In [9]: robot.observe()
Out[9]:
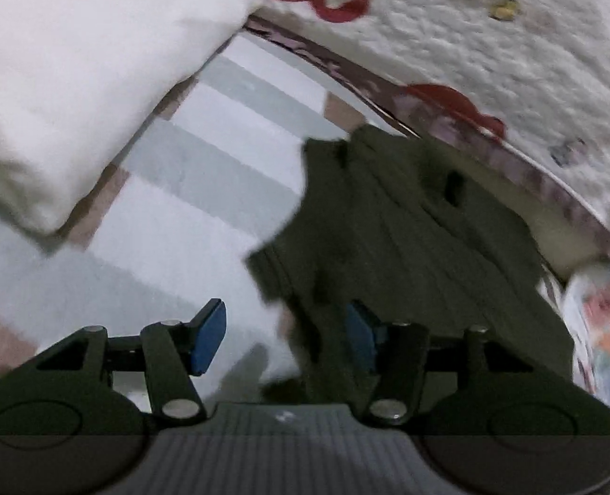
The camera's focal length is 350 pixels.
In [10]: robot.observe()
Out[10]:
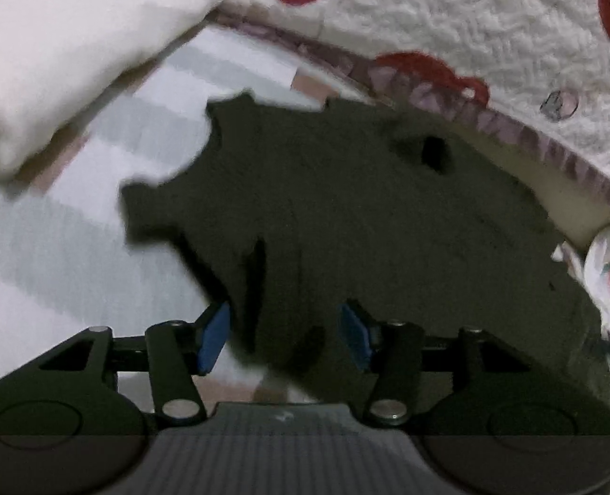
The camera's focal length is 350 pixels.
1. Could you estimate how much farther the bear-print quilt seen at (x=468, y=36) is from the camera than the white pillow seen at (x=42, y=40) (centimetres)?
23.8 centimeters
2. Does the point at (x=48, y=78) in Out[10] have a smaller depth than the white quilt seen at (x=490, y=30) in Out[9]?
yes
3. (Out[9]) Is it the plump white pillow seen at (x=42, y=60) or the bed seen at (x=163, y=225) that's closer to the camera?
the plump white pillow
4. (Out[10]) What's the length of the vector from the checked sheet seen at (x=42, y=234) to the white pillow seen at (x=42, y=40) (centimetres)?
13.6 centimeters
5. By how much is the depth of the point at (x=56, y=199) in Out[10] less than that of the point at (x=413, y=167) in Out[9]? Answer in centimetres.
20.8 centimeters
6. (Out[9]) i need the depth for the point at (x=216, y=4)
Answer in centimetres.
26.5 centimeters
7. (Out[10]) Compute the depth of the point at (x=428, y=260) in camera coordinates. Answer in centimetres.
31.9 centimeters
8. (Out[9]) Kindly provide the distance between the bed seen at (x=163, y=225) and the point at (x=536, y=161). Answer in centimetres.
58.5 centimeters
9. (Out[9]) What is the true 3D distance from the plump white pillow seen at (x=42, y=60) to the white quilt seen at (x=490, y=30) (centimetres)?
49.2 centimeters
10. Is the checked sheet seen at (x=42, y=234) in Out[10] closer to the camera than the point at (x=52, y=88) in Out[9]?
no
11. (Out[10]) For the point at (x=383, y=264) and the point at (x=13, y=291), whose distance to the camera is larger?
the point at (x=383, y=264)
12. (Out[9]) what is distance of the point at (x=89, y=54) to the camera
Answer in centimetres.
15.1 centimeters
